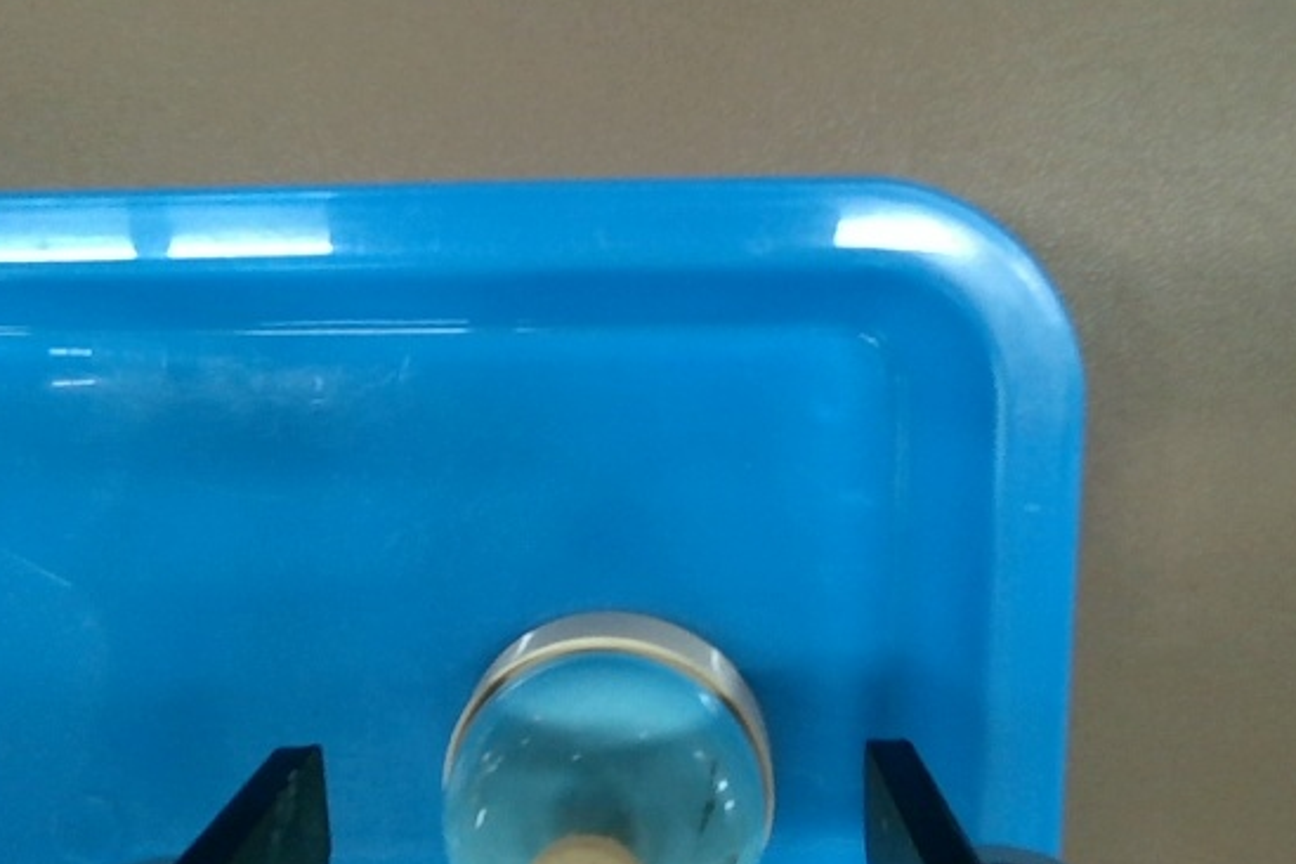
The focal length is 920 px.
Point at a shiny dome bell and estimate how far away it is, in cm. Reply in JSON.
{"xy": [610, 796], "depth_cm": 14.9}
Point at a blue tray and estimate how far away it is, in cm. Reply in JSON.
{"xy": [364, 447], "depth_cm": 18.2}
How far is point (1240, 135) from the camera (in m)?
0.17
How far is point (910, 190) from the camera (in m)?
0.14
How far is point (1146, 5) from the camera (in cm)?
16.5
